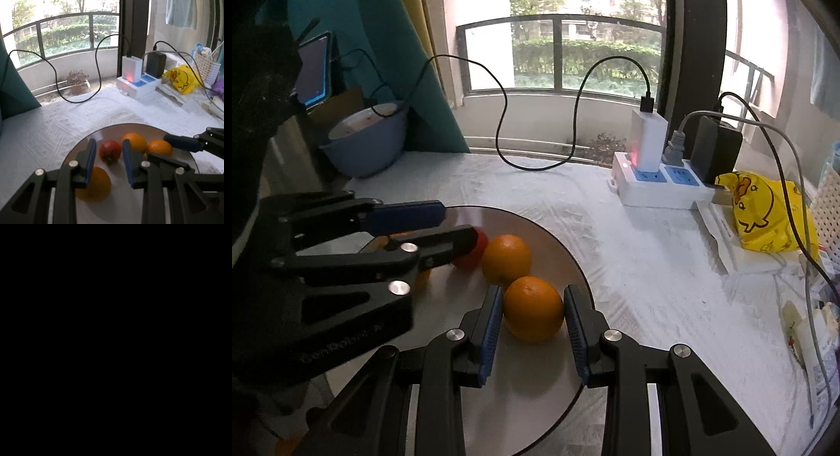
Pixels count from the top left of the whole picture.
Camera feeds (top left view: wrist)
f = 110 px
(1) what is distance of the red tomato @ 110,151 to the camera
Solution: 12.5 centimeters
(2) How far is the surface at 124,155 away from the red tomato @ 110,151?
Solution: 2.7 centimeters
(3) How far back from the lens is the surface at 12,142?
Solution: 14.9 centimeters
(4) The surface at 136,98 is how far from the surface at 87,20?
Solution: 168.7 centimeters
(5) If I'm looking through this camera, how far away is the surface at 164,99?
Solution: 25.7 centimeters
